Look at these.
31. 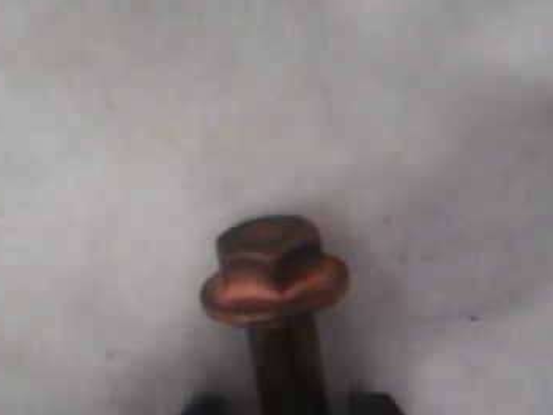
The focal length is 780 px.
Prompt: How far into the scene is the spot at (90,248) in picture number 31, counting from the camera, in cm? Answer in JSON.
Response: {"result_cm": 10.8}

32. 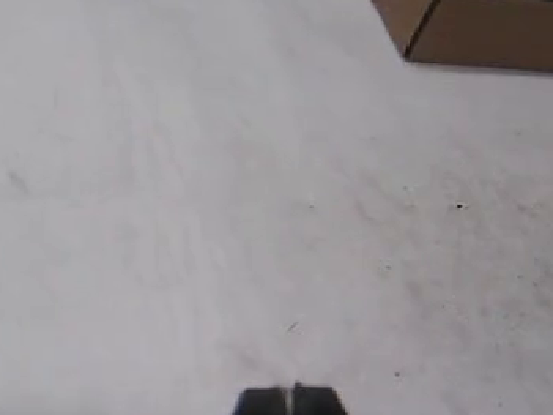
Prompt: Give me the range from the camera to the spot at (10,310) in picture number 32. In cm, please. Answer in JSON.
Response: {"result_cm": 26.8}

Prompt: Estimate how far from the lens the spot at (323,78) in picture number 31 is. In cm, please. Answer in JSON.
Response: {"result_cm": 10.7}

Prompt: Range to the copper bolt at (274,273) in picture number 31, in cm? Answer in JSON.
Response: {"result_cm": 10.0}

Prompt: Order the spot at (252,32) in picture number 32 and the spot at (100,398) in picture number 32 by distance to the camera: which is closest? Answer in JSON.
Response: {"result": "spot at (100,398) in picture number 32"}

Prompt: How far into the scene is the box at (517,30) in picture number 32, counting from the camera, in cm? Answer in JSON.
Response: {"result_cm": 45.8}

